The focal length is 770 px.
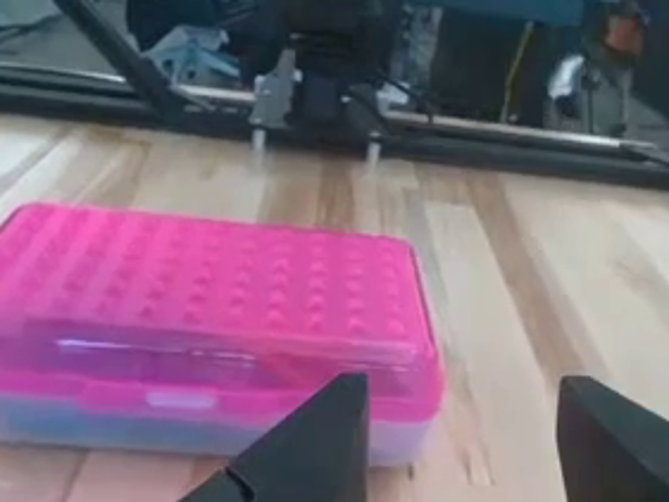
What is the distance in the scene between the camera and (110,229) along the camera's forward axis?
0.381 metres

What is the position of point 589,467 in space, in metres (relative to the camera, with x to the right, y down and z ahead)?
(0.031, 0.026, 0.090)

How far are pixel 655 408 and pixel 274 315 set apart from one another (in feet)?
0.728

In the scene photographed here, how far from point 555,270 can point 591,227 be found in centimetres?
11.2

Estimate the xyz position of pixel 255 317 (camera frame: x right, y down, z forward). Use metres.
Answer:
(-0.032, 0.028, 0.322)

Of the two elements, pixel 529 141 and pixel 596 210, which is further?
pixel 529 141

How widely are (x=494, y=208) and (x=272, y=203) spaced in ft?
0.629

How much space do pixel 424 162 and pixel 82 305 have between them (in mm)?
481

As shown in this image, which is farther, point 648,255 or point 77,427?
point 648,255

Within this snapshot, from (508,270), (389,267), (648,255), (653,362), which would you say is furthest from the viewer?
(648,255)

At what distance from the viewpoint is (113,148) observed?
0.683 metres

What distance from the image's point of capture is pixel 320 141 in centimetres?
74.8

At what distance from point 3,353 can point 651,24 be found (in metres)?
5.300

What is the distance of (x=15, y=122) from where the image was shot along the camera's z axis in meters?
0.713

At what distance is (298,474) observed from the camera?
73 mm

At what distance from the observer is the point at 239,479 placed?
7.3 cm

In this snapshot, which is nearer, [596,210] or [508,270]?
[508,270]

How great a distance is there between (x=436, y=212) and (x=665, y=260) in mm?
186

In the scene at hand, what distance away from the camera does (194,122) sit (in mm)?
739

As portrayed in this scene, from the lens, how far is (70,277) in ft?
1.101

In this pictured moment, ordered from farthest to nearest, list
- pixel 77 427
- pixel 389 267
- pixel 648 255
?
pixel 648 255 → pixel 389 267 → pixel 77 427

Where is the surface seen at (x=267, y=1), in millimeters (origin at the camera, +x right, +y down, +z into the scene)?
(-45, -174, 545)

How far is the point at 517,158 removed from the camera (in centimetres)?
75.8
